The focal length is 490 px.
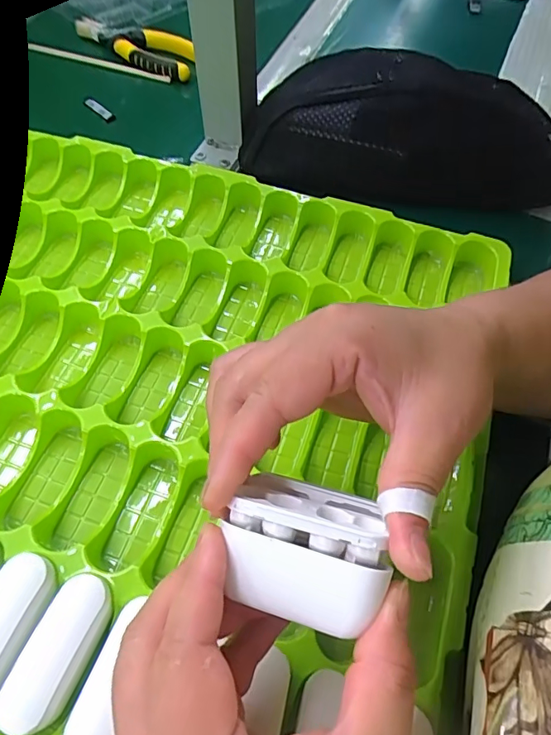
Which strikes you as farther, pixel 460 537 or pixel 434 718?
pixel 460 537

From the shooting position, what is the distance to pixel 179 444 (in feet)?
0.94

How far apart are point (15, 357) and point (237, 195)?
0.21 metres

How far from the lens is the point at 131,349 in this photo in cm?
35.2

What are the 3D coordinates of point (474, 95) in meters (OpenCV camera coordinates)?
(0.150, -0.205, 0.369)

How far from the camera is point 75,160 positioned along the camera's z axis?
1.399ft

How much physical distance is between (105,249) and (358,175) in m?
0.22

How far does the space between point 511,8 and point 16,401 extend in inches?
28.88

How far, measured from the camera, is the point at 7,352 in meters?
0.34

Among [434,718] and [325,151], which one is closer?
[434,718]

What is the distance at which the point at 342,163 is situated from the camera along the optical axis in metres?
0.40

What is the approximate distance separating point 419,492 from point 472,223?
13.13 inches

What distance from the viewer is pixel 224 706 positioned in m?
0.14

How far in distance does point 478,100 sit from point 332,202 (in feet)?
0.42

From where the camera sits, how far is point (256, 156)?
414 millimetres

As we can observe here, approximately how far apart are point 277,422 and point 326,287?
191 mm

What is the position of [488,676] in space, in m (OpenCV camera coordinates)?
(0.083, 0.121, 0.192)

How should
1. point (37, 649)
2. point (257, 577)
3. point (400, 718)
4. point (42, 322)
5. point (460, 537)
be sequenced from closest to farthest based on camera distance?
point (400, 718) < point (257, 577) < point (37, 649) < point (460, 537) < point (42, 322)

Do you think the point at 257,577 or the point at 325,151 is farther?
the point at 325,151

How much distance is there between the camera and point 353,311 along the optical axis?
7.58 inches

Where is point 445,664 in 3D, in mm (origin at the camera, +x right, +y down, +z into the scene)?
(82, 142, 235)

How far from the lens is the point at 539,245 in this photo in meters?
0.42

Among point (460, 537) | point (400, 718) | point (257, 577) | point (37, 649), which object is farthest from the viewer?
point (460, 537)
